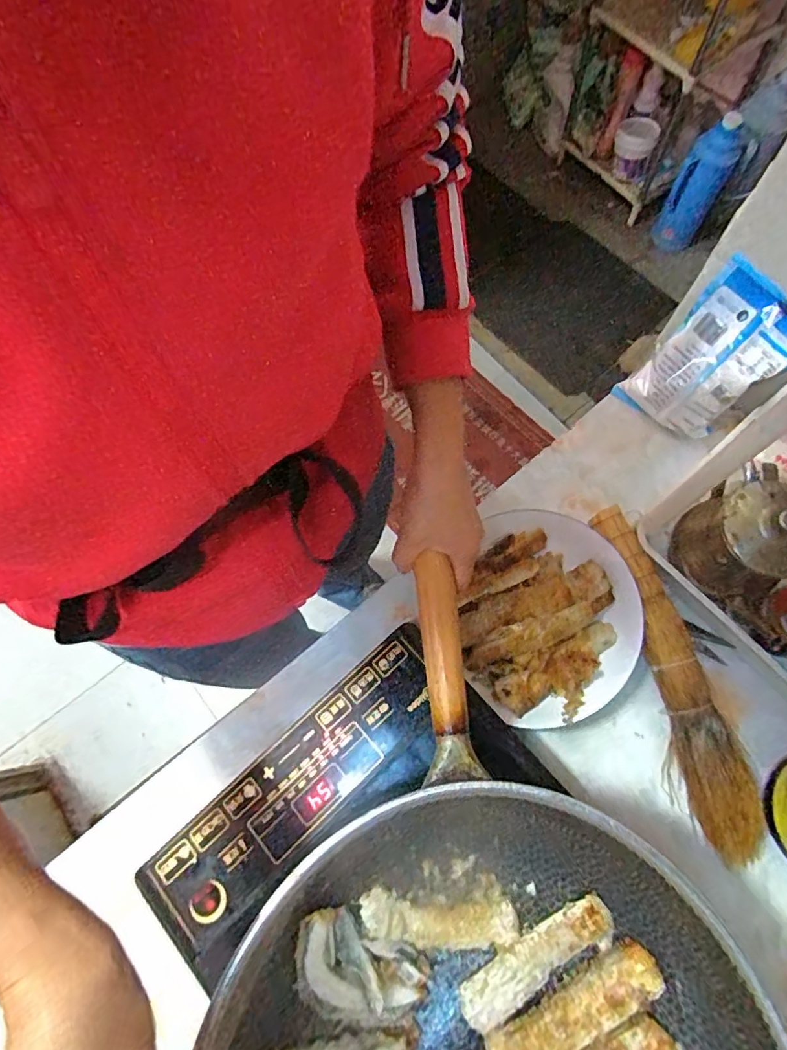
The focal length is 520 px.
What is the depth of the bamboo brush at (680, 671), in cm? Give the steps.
Edges: (596, 513), (753, 860)
True size across the line of sight ~ 34.5 cm
Size in pixels = sqrt((753 - 596)**2 + (860 - 513)**2) = 381 px
Distance = focal length * true size / size in pixels = 520 * 34.5 / 381 = 47.1 cm
